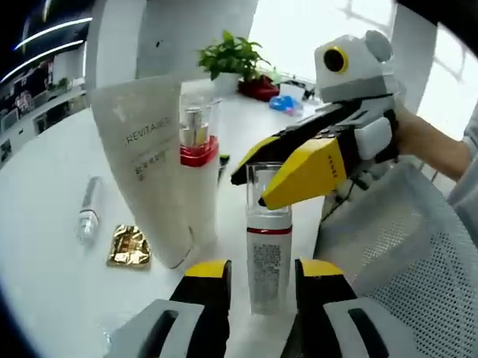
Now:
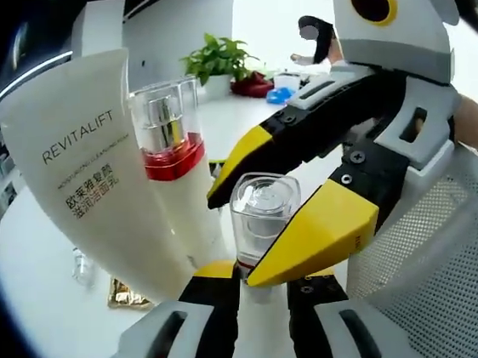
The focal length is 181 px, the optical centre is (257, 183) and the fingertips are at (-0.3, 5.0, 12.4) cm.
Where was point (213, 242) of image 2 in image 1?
[207, 219]
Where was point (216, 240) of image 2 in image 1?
[209, 218]
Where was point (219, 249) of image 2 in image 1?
[210, 226]
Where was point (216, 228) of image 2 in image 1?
[211, 209]
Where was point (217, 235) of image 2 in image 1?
[210, 215]
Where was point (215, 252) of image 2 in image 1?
[207, 229]
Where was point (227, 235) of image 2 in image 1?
[219, 216]
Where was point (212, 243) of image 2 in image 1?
[206, 220]
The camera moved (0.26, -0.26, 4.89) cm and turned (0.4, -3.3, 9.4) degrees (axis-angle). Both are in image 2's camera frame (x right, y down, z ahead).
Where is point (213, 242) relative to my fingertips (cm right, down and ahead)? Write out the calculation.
Match in image 1: (207, 219)
Lens distortion: too large to triangulate
Depth: about 13.5 cm
Right of the camera: about -3.4 cm
Down from the camera: about 4.7 cm
Offset = (right, down, depth) - fingertips = (-3.4, 4.7, 13.5) - (-0.3, 5.0, 12.4) = (-3.1, -0.3, 1.1) cm
If I closed now, would that point be between the fingertips? maybe
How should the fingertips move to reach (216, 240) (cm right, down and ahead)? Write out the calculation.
Match in image 1: (209, 218)
Lens distortion: too large to triangulate
Depth: about 13.9 cm
Right of the camera: about -3.3 cm
Down from the camera: about 4.6 cm
Offset = (right, down, depth) - fingertips = (-3.3, 4.6, 13.9) - (-0.3, 5.0, 12.4) = (-3.0, -0.4, 1.5) cm
If I closed now, would that point be between the fingertips? maybe
